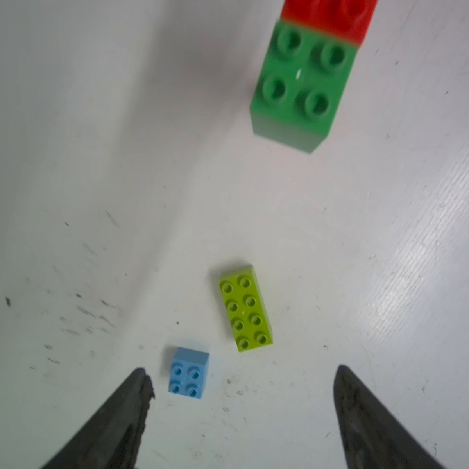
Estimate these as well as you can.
- A mislabeled point sits on the small blue brick at pixel x=188, y=375 although it was supposed to mark the green brick at pixel x=308, y=62. Is the mistake an offset to the left or right?
- left
- Which side border of the image, right or left, has more space between it and the green brick at pixel x=308, y=62?
- left
- If fog creeps into the image from the top edge, which of the small blue brick at pixel x=188, y=375 or the green brick at pixel x=308, y=62 is swallowed first?
- the green brick
